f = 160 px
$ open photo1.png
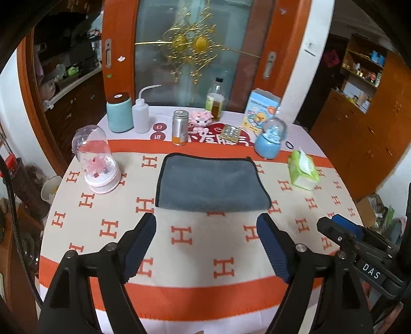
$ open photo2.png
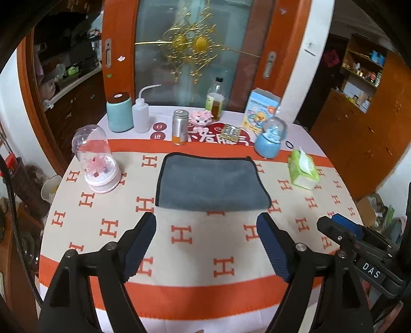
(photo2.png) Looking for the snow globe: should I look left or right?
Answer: left
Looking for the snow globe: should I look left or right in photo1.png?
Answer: left
